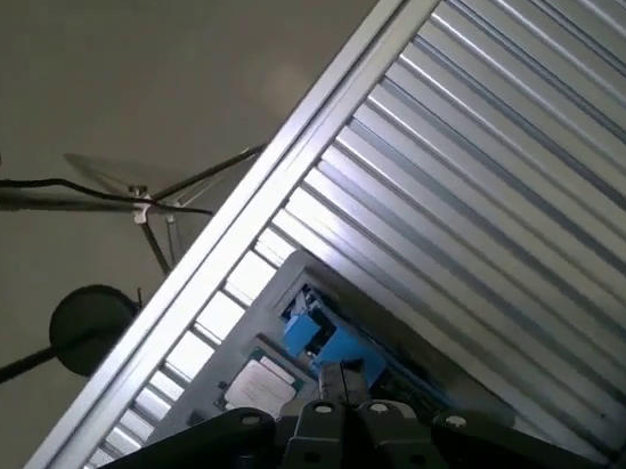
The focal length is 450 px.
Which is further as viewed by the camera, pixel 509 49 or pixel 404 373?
pixel 509 49

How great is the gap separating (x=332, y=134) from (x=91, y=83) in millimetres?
1047

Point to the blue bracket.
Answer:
[351,354]

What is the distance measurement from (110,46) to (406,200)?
110.4 cm

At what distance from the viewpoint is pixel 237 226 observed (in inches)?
13.55

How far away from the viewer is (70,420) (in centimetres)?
34.4

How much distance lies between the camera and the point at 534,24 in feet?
1.128

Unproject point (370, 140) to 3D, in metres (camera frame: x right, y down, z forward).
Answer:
(0.044, -0.072, 0.345)

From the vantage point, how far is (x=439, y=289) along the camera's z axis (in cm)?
34.6

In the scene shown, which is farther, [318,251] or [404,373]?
[318,251]

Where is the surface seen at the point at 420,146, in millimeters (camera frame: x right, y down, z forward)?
(82, -67, 344)

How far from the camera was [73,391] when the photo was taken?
1.193m

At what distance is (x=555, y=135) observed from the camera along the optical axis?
0.345 meters

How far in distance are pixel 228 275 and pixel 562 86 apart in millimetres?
296

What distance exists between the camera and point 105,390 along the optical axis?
347 mm

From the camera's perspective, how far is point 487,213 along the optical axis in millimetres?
345

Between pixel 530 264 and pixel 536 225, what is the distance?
0.099 feet

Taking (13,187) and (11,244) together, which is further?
(11,244)
